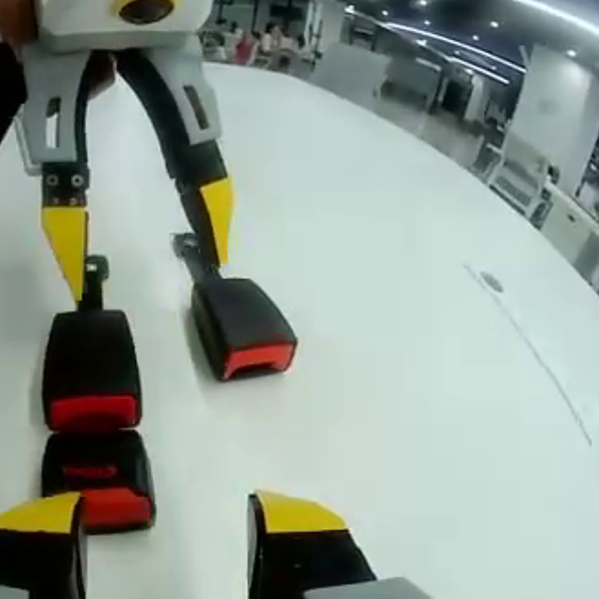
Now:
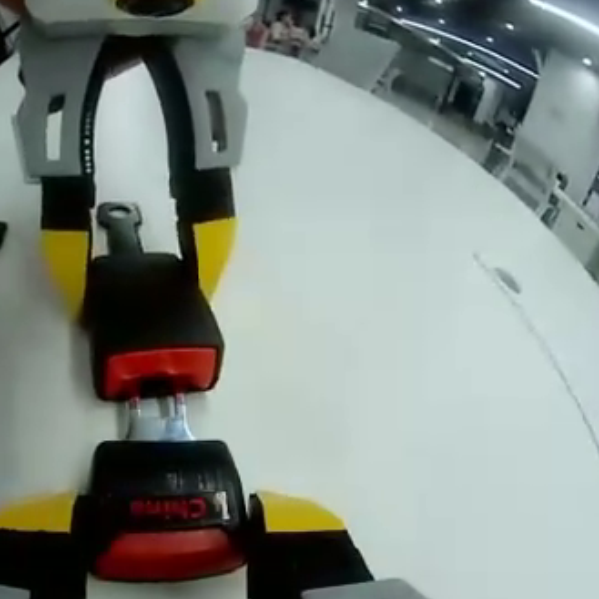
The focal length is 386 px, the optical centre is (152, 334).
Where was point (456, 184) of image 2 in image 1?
[444, 198]
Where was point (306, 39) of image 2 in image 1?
[296, 49]
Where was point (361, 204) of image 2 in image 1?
[365, 228]
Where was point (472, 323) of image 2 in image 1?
[456, 318]
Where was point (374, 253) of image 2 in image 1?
[377, 269]
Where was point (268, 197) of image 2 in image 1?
[295, 229]
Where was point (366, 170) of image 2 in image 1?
[367, 195]
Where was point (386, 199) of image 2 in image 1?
[385, 221]
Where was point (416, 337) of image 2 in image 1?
[412, 331]
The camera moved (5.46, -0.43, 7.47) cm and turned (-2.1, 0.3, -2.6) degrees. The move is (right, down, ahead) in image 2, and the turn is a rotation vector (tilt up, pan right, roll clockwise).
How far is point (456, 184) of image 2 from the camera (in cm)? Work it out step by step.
In image 1: (444, 198)
Lens distortion: too large to triangulate
Depth by eye ~ 40.3 cm
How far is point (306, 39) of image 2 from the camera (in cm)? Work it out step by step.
In image 1: (296, 49)
Lens distortion: too large to triangulate
Depth by eye ~ 305.2 cm
